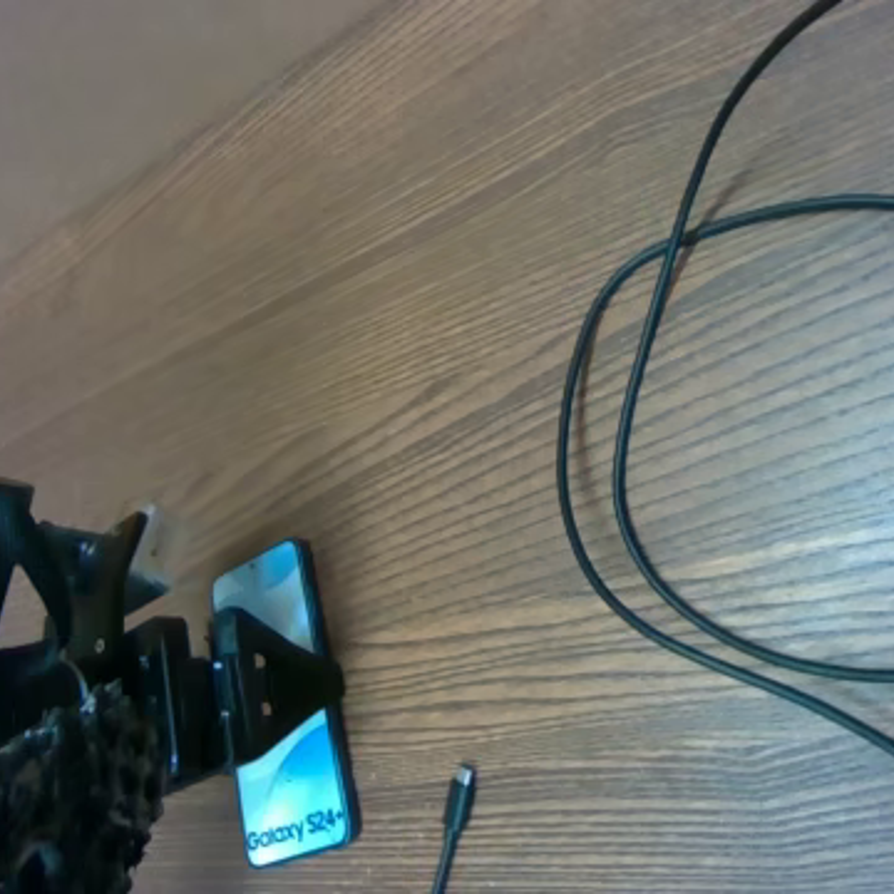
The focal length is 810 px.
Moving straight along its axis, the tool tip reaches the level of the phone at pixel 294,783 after 8.8 in.
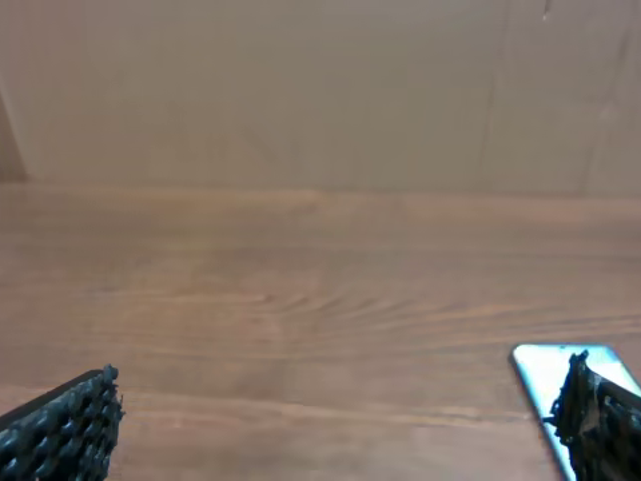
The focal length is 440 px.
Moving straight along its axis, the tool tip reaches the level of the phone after 7.1 in.
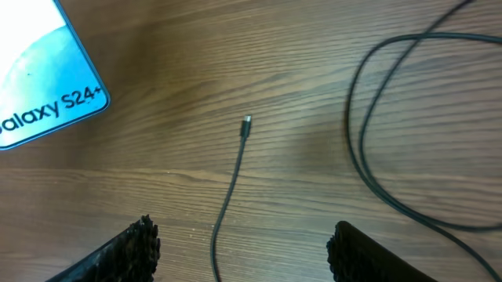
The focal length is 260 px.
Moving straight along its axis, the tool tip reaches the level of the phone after 3.4 in.
